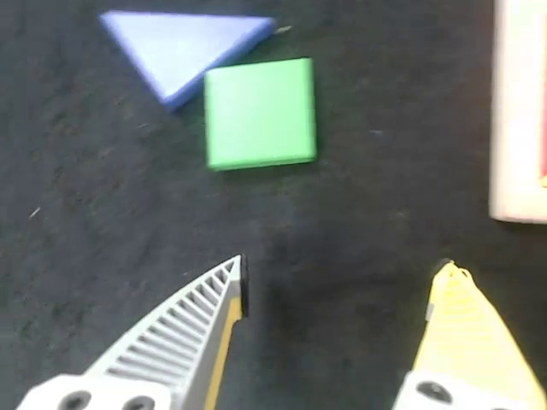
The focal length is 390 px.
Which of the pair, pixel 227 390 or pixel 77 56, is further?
pixel 77 56

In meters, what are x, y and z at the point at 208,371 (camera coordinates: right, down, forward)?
(-0.013, 0.039, 0.088)

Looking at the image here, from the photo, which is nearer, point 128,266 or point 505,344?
point 505,344

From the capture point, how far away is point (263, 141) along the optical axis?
130mm

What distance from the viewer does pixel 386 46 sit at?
5.48 inches

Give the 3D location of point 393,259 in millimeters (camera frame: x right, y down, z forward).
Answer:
(43, 20, 131)

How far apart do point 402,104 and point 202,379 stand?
0.108 m

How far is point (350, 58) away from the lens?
5.54 inches

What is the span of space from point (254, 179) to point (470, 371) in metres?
0.087

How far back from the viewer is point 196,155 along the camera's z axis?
0.145 m

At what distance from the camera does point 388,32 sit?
0.140 meters

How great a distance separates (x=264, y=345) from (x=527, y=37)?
135mm

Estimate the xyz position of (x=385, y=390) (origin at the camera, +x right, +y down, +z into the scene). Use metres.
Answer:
(0.040, 0.062, 0.127)

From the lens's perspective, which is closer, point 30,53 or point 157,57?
point 157,57

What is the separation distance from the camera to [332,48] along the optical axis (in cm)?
14.2

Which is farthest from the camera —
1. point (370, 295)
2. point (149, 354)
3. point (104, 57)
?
point (104, 57)

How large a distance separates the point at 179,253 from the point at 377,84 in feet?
0.305

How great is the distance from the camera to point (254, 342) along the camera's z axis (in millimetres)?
134

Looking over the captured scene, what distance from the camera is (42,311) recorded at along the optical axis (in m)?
0.147

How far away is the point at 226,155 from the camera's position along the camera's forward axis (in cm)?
13.2

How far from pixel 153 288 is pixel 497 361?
0.353 feet

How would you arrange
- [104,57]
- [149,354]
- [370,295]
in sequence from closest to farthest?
[149,354], [370,295], [104,57]
